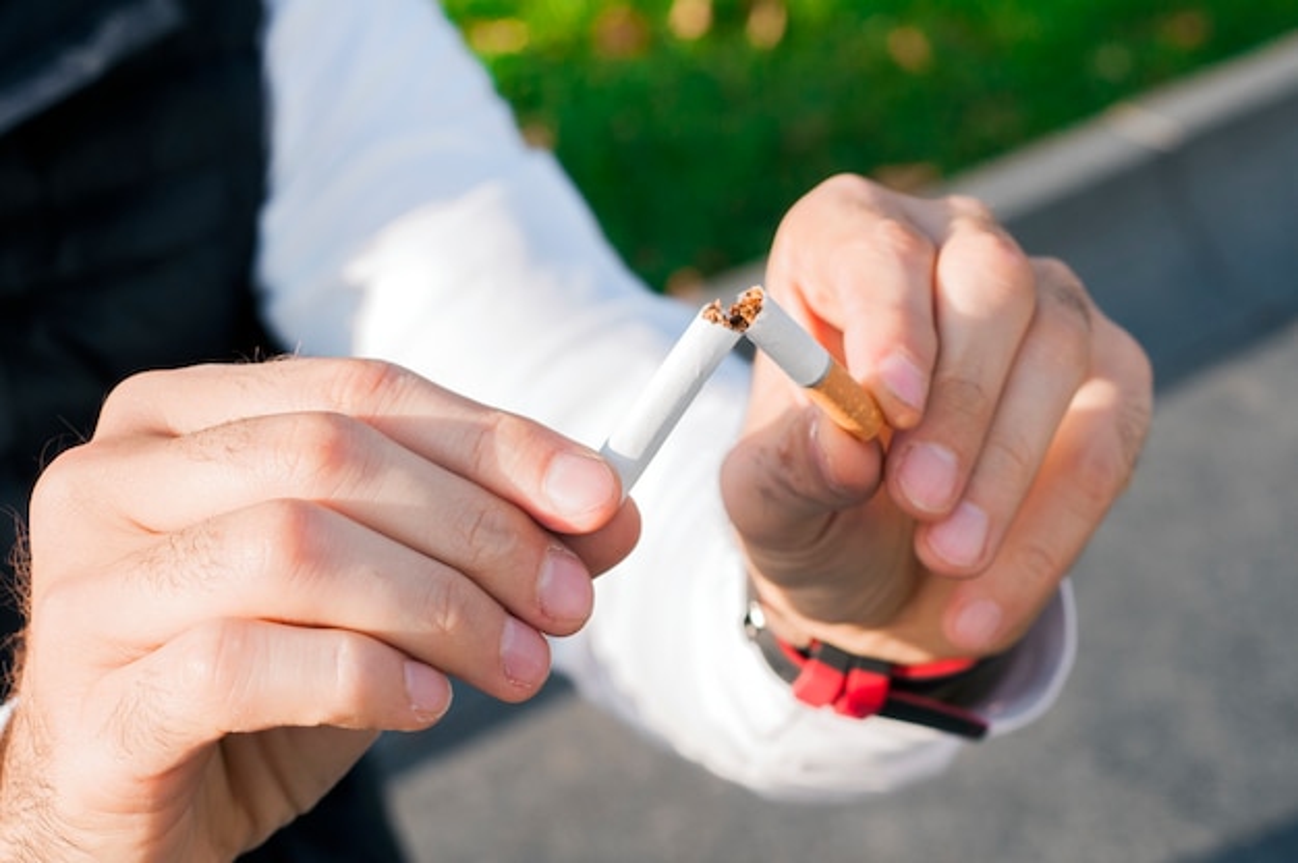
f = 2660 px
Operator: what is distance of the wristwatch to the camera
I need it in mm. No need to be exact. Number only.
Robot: 562
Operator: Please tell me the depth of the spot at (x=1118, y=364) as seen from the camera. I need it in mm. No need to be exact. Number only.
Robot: 541
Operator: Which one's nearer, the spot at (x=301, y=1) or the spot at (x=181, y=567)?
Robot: spot at (x=181, y=567)
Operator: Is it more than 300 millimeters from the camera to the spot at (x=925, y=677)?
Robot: yes
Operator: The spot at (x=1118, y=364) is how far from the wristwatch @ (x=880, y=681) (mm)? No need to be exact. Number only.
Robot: 84
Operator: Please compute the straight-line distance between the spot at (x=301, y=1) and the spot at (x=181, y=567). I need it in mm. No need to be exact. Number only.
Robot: 271
